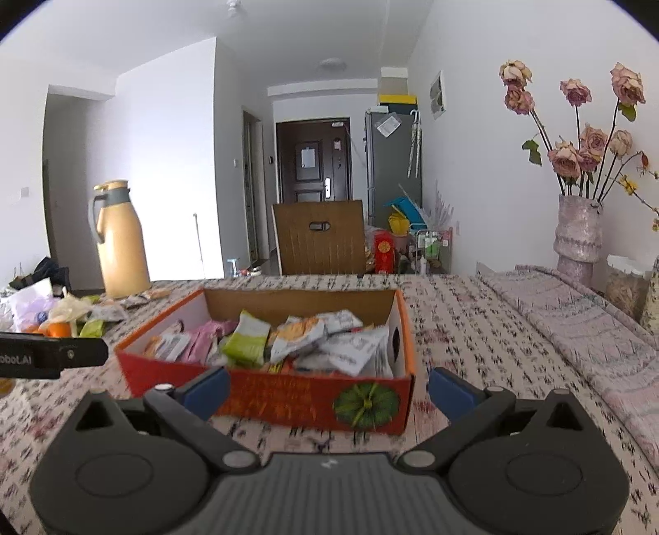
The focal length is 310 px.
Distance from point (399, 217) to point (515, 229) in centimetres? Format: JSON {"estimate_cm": 163.3}
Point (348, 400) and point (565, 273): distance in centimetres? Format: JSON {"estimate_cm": 64.4}
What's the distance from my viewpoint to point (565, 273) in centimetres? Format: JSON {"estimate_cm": 56.9}
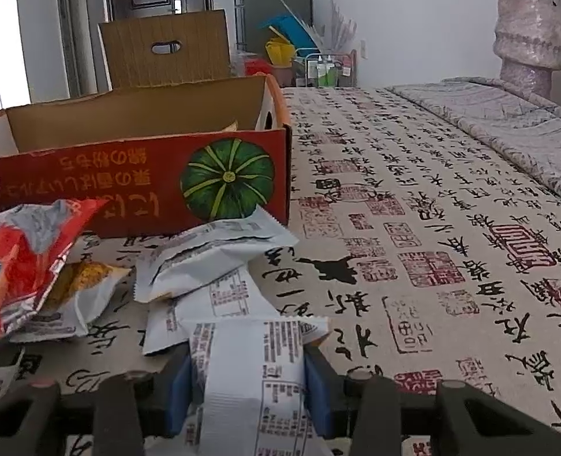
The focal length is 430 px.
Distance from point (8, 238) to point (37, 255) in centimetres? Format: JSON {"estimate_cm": 1.7}
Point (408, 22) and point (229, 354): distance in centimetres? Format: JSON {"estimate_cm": 154.0}
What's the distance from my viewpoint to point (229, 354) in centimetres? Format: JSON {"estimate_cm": 11.9}
